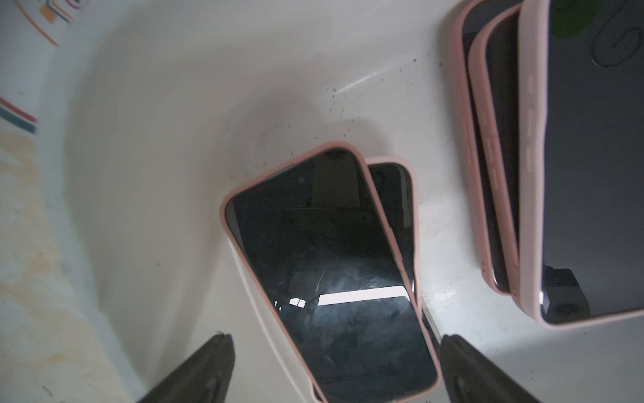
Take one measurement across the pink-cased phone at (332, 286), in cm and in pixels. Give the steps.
Physical size ≈ 7.1 cm
Opposite edges: (274, 314), (397, 257)
Size in the image = sqrt((397 - 274)^2 + (314 - 257)^2) = 136 px
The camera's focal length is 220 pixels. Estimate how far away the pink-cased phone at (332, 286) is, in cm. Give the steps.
Depth = focal length * physical size / size in the image = 220 * 7.1 / 136 = 11.5 cm
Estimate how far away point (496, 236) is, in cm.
12.2
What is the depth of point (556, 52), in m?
0.08
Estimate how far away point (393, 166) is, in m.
0.11
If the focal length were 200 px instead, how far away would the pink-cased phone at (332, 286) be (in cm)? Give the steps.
Depth = focal length * physical size / size in the image = 200 * 7.1 / 136 = 10.4 cm
